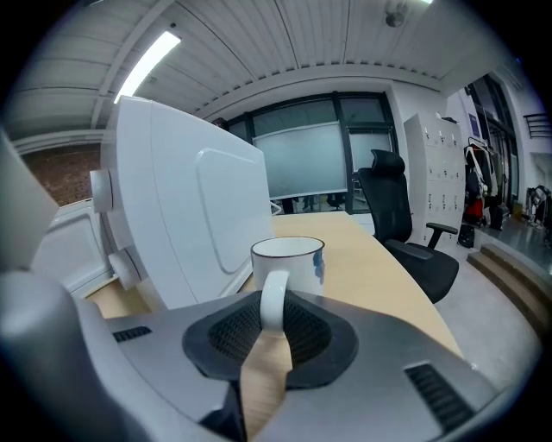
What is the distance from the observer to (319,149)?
2.051 metres

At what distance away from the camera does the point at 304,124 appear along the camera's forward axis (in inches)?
80.25

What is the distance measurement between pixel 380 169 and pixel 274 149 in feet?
6.735

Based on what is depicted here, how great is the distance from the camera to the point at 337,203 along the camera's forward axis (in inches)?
88.96

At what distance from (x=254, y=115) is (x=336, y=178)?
2059 millimetres

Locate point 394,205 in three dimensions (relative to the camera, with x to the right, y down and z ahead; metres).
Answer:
(0.808, -0.135, 0.690)

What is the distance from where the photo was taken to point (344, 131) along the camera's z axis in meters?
1.801

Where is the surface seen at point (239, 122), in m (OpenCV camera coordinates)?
(-0.725, -2.184, 2.288)

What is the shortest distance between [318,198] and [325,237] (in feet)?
7.025

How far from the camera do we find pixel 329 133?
1.914 metres

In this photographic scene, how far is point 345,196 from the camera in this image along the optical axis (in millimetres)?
2147

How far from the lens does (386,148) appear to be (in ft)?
5.464

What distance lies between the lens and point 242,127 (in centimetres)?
232.1

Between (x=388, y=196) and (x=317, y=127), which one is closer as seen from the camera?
(x=388, y=196)

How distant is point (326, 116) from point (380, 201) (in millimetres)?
2209

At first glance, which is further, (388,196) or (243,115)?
(243,115)

